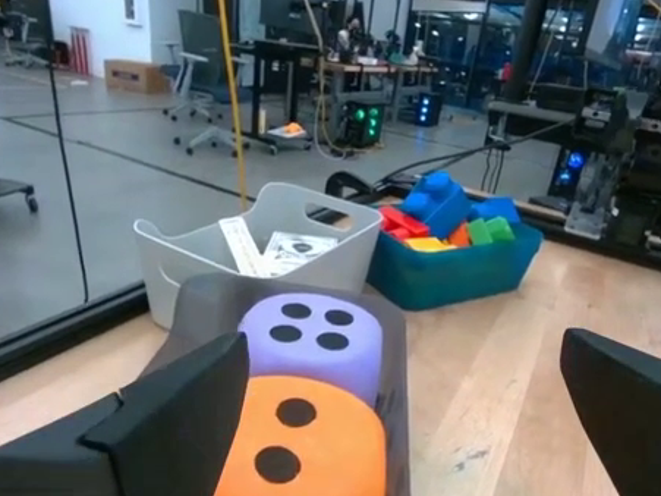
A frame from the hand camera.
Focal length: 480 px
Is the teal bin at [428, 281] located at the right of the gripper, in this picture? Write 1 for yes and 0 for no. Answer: 1
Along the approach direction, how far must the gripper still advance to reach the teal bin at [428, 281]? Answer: About 31.5 centimetres along the axis.
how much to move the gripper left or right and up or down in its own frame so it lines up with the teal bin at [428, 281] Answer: Shift 5.4 centimetres right and 11.2 centimetres down.
